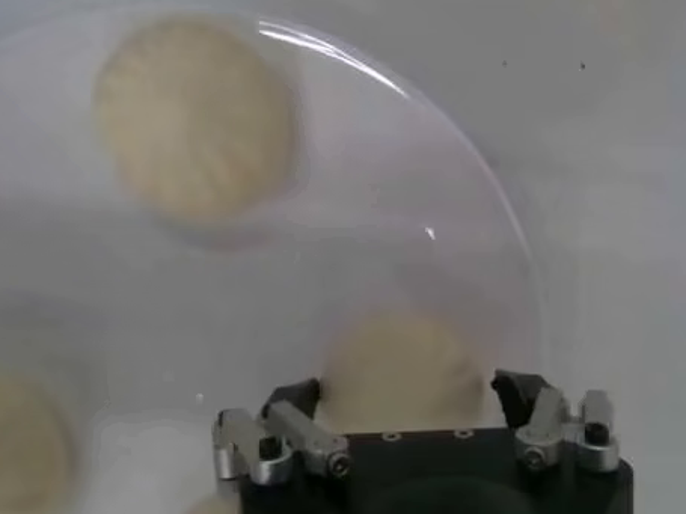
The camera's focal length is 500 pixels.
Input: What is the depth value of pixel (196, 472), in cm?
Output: About 23.4 cm.
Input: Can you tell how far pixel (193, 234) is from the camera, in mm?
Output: About 240 mm.
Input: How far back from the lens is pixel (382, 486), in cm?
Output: About 13.7 cm.
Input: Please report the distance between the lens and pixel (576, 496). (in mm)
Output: About 130 mm.
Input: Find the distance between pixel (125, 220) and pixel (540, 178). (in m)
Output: About 0.219 m.
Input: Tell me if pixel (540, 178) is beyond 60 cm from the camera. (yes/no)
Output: No.
